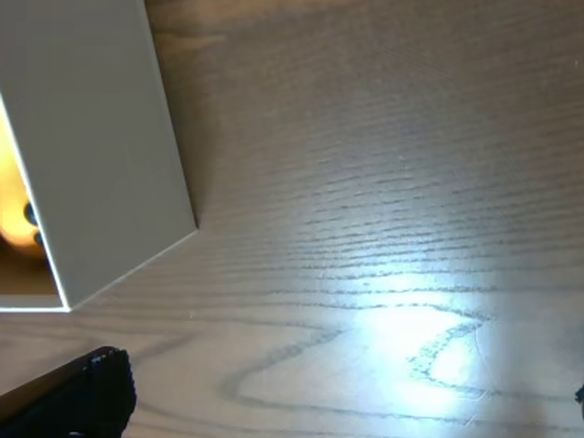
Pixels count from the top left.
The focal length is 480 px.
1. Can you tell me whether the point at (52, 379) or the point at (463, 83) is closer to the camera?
The point at (52, 379).
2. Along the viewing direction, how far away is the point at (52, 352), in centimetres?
Roughly 40.3 cm.
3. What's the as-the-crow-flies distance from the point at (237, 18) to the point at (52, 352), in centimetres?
Roughly 30.1 cm.
